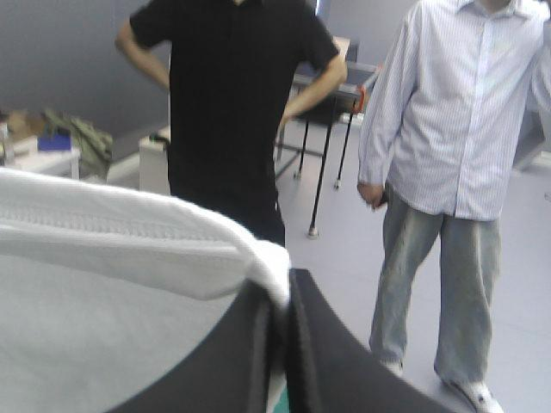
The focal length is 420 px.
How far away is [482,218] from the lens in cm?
125.0

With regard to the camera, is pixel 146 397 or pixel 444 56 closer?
pixel 146 397

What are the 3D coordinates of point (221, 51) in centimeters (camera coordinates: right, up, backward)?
(-14.1, 36.2, -114.1)

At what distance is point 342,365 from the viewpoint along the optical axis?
7.3 cm

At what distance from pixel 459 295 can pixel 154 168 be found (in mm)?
1727

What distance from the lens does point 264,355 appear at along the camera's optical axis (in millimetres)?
78

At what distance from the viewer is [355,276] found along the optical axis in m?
2.460

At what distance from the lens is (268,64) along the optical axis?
1.157 metres

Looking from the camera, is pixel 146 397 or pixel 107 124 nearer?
pixel 146 397

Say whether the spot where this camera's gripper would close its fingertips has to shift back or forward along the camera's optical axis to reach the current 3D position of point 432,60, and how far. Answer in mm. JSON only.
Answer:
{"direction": "forward", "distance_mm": 980}

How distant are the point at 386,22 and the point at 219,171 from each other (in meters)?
3.579

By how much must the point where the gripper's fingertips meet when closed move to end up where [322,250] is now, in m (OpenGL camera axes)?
(0.300, -0.373, -2.551)

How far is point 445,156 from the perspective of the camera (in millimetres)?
1185

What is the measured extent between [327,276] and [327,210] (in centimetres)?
81.8

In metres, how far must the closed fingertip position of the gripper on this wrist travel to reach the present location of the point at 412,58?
1.136

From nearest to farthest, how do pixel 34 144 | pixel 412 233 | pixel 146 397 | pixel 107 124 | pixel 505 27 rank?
1. pixel 146 397
2. pixel 505 27
3. pixel 412 233
4. pixel 34 144
5. pixel 107 124

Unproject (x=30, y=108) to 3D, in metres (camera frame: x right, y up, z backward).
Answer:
(-1.445, 0.461, -2.544)

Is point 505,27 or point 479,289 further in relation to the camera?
point 479,289

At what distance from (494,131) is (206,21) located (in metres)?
0.817

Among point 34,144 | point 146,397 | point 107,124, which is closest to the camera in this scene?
point 146,397

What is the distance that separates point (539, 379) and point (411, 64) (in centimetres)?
159.3

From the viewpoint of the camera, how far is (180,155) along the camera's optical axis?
1.330 meters

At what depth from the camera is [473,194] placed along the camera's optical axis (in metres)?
1.212

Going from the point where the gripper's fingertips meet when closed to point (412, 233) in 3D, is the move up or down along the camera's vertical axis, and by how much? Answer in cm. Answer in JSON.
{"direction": "down", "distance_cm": 11.8}

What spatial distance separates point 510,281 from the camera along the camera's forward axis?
2.558 metres

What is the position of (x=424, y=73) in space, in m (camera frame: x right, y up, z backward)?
(0.393, 0.297, -1.125)

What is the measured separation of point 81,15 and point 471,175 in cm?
252.3
